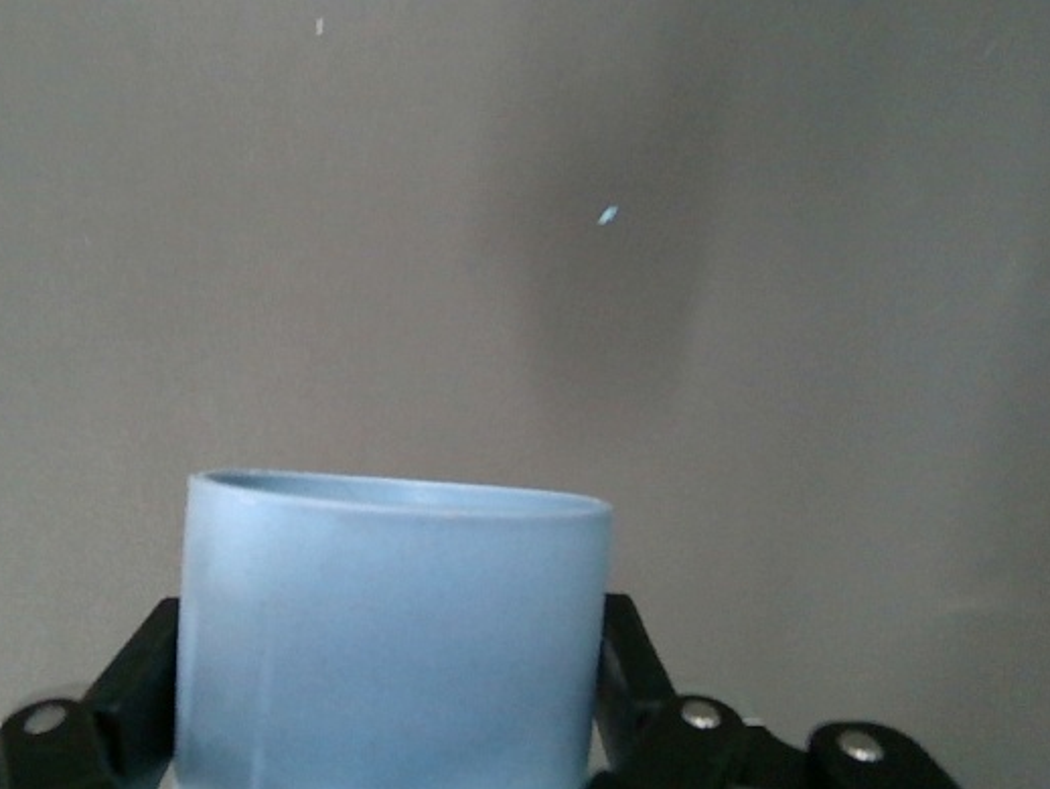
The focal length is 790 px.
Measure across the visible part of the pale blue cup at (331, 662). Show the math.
Physical size ≈ 6.5 cm
Edges: (179, 653), (592, 678)
Apparent size = √((592 - 179)² + (678 - 653)²) = 414 px
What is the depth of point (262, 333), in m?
0.360
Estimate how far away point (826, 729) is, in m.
0.104
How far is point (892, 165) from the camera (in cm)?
36.0
